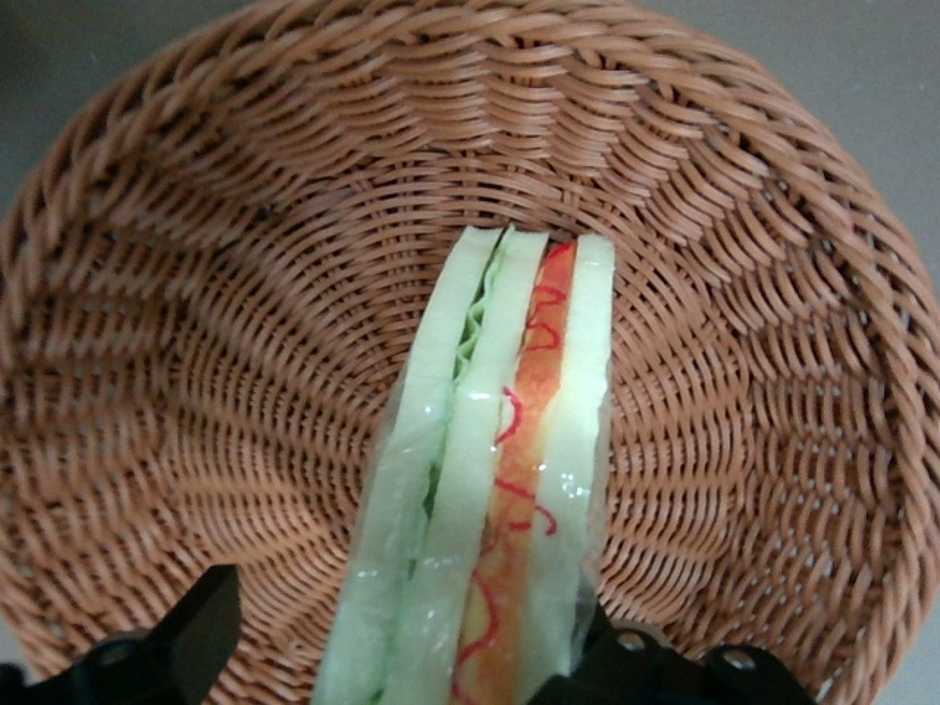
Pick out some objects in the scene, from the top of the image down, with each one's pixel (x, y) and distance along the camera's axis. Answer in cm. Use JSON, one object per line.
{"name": "brown wicker basket", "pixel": [216, 282], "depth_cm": 19.5}
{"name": "wrapped sandwich", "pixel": [478, 533], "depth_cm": 12.2}

